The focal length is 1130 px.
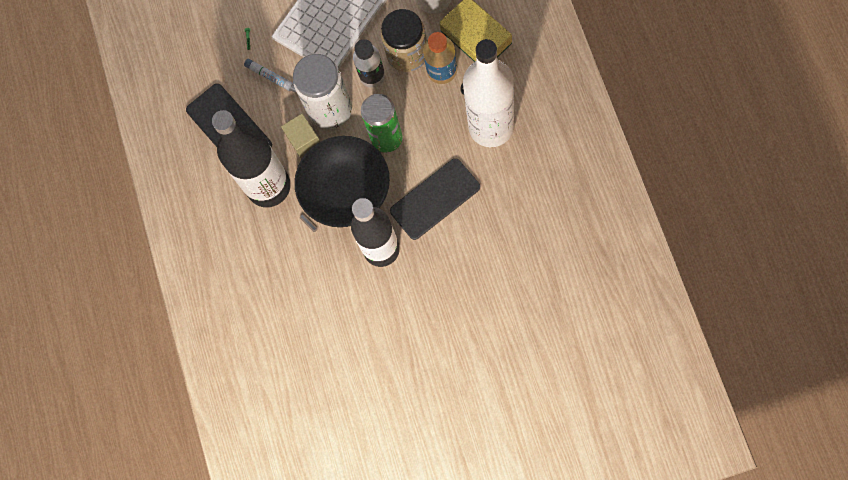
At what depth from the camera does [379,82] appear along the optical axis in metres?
1.894

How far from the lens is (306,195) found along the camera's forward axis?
72.42 inches

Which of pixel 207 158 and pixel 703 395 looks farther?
pixel 207 158

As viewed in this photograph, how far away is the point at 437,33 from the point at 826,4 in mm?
1155

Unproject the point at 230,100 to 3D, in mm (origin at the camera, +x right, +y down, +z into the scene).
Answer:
(-328, -236, 1909)

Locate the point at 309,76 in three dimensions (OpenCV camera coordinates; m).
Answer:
(-0.178, -0.255, 1.754)

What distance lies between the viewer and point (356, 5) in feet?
6.330

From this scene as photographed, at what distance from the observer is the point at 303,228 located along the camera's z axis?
1.848m

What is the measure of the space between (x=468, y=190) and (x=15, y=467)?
1.232m

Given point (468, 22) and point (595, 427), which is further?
point (468, 22)

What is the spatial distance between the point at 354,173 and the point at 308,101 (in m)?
0.156

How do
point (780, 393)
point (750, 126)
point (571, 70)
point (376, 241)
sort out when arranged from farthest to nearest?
point (750, 126) > point (780, 393) > point (571, 70) > point (376, 241)

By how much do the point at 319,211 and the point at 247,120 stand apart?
209 mm

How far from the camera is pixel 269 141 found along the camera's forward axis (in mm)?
1884

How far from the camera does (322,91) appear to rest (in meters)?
1.746

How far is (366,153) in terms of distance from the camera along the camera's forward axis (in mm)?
1849

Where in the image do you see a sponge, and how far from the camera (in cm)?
(473,28), 187.9 cm

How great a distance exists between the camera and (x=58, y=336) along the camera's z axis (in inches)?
96.89
